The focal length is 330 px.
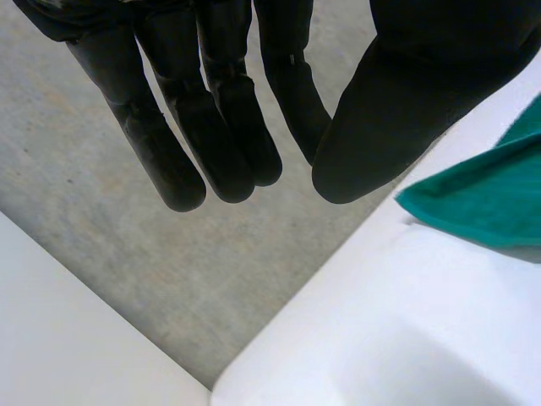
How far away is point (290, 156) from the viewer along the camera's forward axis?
658 millimetres

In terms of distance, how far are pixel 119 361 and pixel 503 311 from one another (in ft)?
1.766

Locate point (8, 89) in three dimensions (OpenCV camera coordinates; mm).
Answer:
(-480, -213, 602)

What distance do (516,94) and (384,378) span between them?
54.4 centimetres

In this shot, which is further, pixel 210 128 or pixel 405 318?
pixel 405 318

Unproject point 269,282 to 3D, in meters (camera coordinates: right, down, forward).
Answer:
(-0.004, 0.154, 0.670)

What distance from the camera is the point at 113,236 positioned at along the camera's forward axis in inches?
24.96

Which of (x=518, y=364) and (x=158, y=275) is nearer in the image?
(x=518, y=364)

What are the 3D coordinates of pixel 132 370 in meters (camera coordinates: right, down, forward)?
(-0.229, 0.270, 0.541)

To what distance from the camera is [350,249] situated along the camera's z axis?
0.635 m

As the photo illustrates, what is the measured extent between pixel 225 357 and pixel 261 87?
544mm

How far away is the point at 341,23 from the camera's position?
0.653 meters

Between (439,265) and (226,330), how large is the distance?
0.434 meters

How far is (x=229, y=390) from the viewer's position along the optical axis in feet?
1.935

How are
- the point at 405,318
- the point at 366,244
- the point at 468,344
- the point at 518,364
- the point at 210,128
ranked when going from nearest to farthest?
the point at 210,128, the point at 518,364, the point at 468,344, the point at 405,318, the point at 366,244

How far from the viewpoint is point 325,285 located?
0.609m

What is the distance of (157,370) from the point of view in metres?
0.589

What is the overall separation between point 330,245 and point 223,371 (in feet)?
1.098

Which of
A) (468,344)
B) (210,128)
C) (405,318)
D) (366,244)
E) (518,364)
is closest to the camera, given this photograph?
(210,128)

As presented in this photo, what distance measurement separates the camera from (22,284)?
507 mm

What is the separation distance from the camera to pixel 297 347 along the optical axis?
0.523 m

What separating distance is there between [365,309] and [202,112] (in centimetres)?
40.3

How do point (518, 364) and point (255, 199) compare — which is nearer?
point (518, 364)
